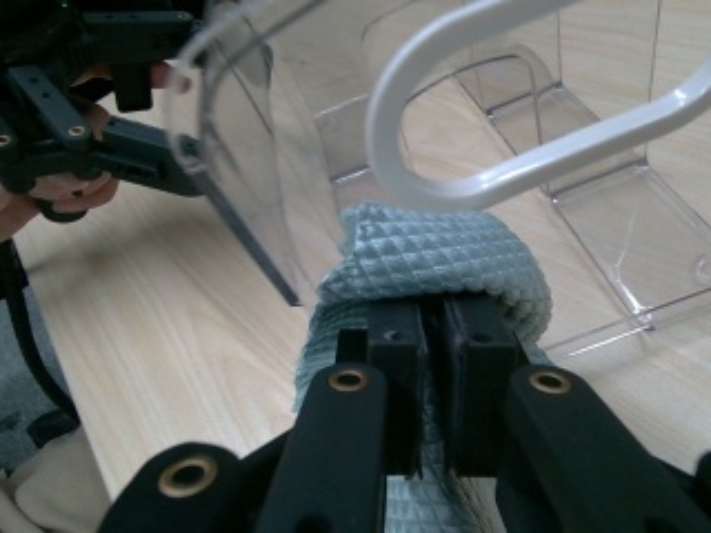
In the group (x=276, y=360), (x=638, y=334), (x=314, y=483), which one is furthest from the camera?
(x=276, y=360)

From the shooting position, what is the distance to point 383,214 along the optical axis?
98 millimetres

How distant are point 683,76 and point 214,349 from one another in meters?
0.281

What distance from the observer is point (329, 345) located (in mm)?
98

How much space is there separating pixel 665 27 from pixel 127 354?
1.176ft

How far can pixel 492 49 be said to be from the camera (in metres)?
0.327

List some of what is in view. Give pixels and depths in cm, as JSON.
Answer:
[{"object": "cloth", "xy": [436, 260], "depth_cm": 9.1}]

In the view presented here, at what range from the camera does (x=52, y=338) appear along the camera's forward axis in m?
0.275

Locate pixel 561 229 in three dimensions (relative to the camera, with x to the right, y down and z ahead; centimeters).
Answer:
(9.2, -1.6, 21.1)

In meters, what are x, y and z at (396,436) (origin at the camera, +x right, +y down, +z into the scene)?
(0.007, 0.027, 0.077)

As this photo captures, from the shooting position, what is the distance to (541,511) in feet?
0.204

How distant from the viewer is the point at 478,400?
0.074 m

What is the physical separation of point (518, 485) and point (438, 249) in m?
0.043

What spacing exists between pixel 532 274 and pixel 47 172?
0.565ft

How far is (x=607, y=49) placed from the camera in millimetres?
286

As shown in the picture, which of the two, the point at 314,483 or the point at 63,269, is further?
the point at 63,269

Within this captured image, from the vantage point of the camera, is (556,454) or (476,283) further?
(476,283)

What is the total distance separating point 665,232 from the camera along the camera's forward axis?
194 millimetres
